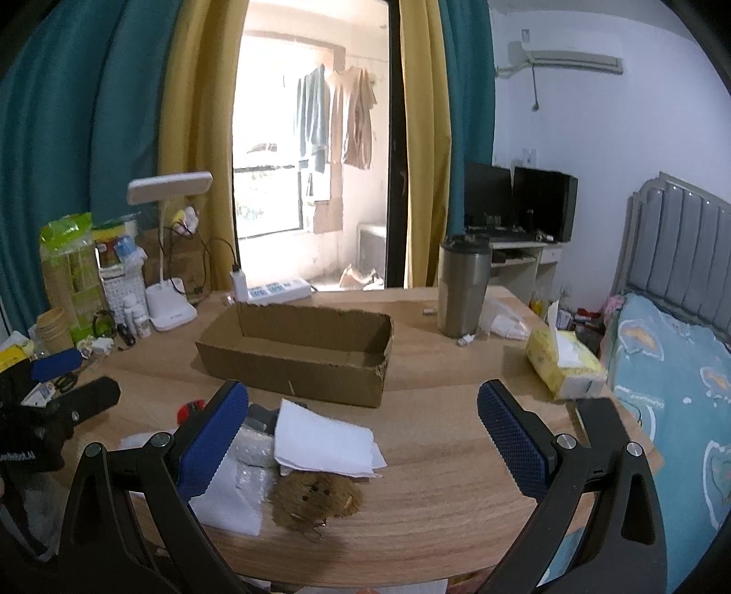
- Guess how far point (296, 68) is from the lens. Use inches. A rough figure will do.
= 54
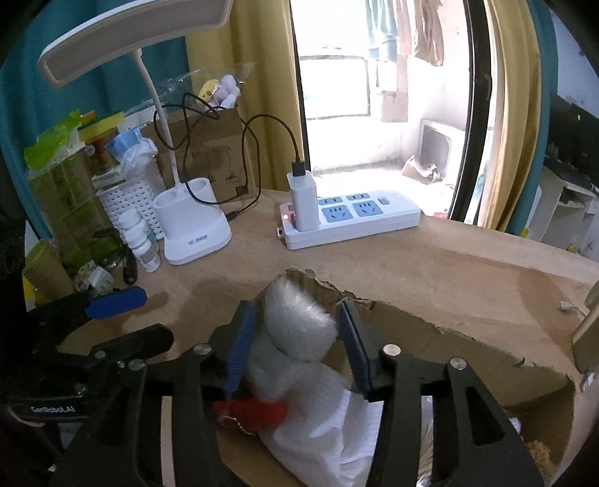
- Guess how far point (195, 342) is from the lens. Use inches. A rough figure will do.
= 8
